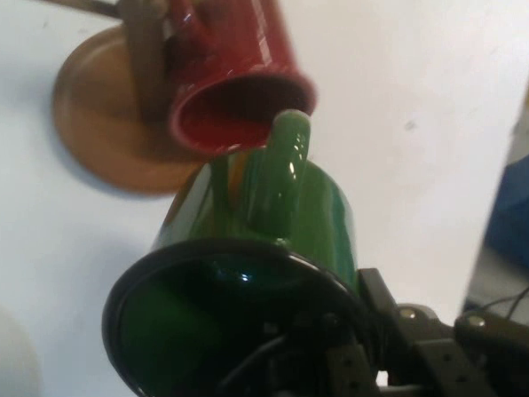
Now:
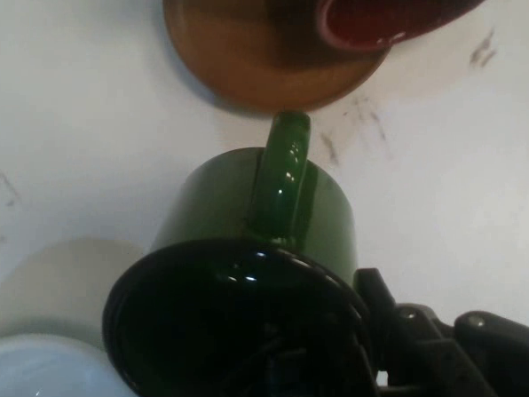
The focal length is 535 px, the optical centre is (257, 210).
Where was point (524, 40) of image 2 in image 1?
[345, 157]
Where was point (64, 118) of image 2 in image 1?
out of view
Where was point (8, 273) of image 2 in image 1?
out of view
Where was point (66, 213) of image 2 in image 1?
out of view
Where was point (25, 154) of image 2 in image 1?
out of view
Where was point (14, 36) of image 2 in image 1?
out of view
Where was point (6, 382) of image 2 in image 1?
out of view
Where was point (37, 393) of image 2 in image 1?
out of view
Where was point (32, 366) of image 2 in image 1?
out of view
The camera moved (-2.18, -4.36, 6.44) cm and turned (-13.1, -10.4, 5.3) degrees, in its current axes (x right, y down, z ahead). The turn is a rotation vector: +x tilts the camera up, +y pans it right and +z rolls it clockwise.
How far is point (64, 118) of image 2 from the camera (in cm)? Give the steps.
In image 1: out of view, so can't triangulate
Depth ~ 33.6 cm
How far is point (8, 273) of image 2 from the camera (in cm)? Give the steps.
In image 1: out of view, so can't triangulate
Depth ~ 33.8 cm
